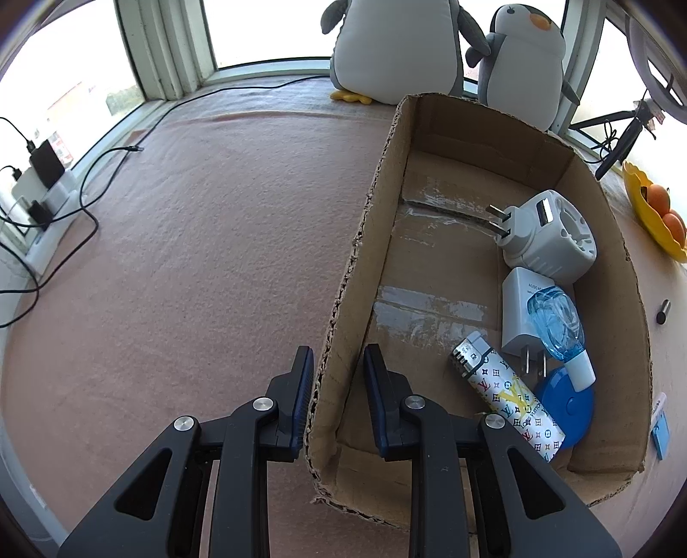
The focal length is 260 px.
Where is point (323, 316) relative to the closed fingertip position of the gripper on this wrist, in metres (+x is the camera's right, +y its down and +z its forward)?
(-0.008, -0.017, 0.017)

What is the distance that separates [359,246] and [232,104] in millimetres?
370

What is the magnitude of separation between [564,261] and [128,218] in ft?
1.165

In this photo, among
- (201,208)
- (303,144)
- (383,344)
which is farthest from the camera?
(303,144)

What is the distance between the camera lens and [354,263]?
0.089m

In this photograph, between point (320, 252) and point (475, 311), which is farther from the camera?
point (320, 252)

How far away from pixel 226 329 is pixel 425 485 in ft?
0.432

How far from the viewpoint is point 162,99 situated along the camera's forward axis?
344mm

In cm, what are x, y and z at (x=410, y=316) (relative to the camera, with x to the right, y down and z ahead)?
(3.9, 1.7, 14.1)

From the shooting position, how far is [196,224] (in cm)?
18.4

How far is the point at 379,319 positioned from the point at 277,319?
0.188 ft

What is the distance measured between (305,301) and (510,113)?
1.203 ft

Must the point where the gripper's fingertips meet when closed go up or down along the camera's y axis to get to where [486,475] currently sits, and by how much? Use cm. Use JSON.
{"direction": "down", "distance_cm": 1.7}

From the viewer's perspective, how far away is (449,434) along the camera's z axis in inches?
2.42

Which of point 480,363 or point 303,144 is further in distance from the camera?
point 303,144

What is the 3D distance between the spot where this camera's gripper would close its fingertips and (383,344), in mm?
24

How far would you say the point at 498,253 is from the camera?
161 mm

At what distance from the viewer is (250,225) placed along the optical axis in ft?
0.591

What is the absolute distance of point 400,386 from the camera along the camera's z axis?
0.296 ft

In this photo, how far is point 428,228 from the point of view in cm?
17.1

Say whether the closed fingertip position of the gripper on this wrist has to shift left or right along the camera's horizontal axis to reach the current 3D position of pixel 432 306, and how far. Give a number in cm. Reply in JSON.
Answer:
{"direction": "right", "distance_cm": 5.3}

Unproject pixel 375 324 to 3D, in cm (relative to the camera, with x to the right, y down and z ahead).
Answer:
(2.0, 2.1, 13.9)

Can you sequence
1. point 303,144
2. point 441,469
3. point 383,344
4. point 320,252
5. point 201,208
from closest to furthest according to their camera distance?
point 441,469, point 383,344, point 320,252, point 201,208, point 303,144

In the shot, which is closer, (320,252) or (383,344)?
(383,344)

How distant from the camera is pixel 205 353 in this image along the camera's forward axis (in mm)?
136

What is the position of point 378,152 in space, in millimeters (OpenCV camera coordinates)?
(37, -123, 221)

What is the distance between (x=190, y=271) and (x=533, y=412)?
0.726 ft
